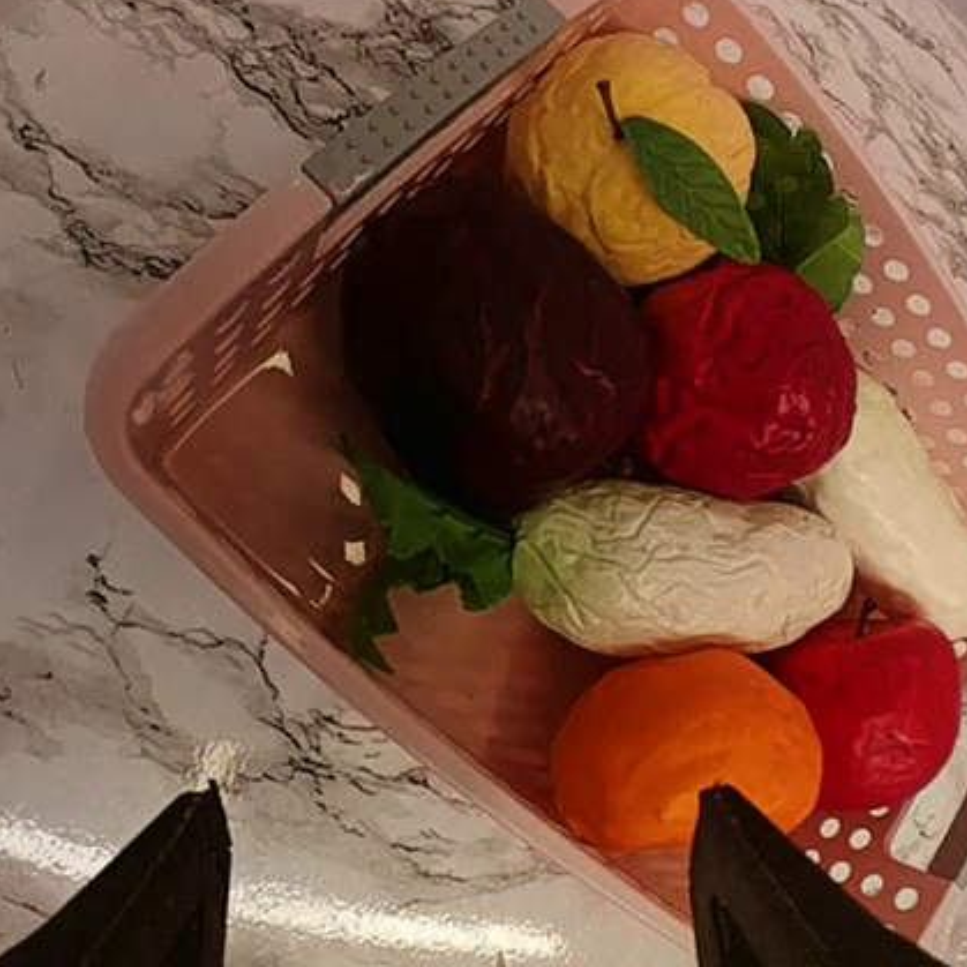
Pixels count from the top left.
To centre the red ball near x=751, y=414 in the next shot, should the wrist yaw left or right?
Right.
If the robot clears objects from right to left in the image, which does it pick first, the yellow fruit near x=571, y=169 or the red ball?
The red ball.
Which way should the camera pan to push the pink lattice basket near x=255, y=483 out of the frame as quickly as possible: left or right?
Right.
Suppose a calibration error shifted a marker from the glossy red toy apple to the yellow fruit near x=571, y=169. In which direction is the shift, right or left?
Left.
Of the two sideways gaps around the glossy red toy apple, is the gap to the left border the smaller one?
No.
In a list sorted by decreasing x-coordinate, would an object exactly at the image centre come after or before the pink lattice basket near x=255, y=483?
Before.
